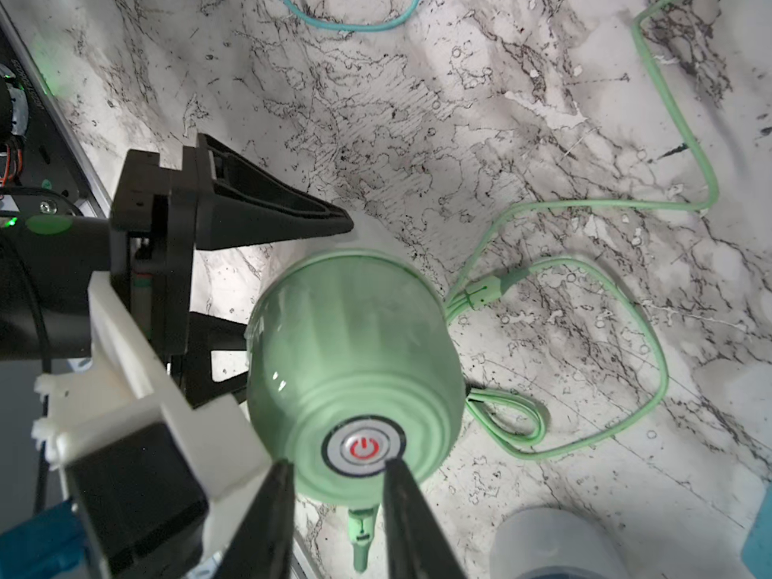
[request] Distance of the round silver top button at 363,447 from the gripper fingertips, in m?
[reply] 0.042 m.
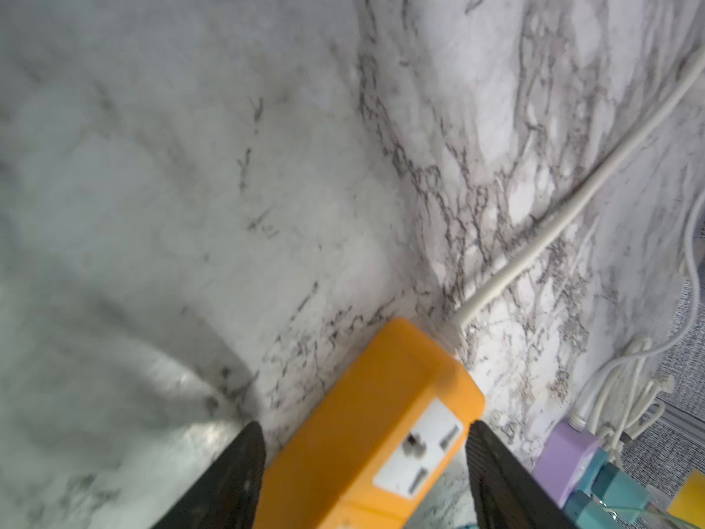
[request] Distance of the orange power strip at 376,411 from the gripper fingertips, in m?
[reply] 0.010 m.
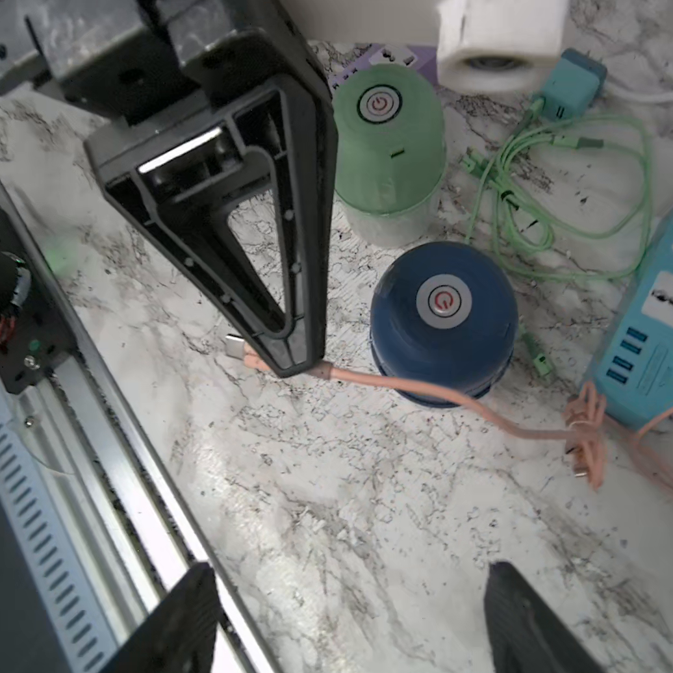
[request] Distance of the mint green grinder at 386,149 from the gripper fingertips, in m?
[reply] 0.247 m.
